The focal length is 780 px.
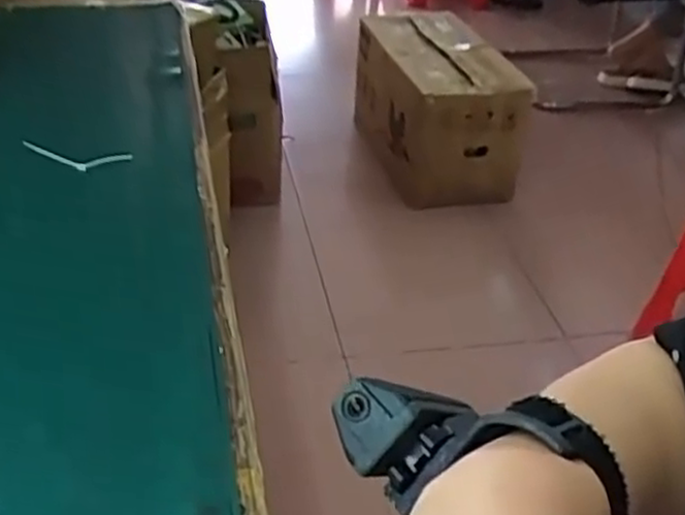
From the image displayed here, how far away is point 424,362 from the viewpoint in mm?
1630

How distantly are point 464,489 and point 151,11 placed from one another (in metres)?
0.82

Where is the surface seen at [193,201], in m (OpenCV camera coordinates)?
(-0.114, -0.042, 0.594)

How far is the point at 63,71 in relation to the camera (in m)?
0.77

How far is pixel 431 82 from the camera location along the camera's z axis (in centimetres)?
205.8

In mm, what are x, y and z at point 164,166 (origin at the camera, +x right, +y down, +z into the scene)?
(-143, -73, 625)

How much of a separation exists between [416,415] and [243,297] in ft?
4.61

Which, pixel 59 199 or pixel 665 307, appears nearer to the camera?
pixel 59 199

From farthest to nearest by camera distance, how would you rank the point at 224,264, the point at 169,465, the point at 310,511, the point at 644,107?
the point at 644,107 > the point at 310,511 > the point at 224,264 > the point at 169,465

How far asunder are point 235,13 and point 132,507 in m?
1.57

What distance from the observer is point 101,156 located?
629 mm

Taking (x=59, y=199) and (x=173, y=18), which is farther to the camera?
(x=173, y=18)

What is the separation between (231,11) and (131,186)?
1.27 m

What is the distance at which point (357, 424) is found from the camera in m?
0.28

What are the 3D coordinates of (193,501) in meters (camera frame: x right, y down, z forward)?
(-0.071, 0.117, 0.372)

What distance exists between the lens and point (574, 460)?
0.25m

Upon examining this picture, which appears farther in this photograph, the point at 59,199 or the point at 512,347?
the point at 512,347

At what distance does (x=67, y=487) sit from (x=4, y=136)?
1.245ft

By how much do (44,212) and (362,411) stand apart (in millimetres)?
387

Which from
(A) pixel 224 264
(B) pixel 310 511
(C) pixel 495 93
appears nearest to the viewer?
(A) pixel 224 264

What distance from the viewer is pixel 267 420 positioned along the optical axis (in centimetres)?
159.2

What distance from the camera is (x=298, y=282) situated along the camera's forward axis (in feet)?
5.88

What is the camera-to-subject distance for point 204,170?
0.63 meters
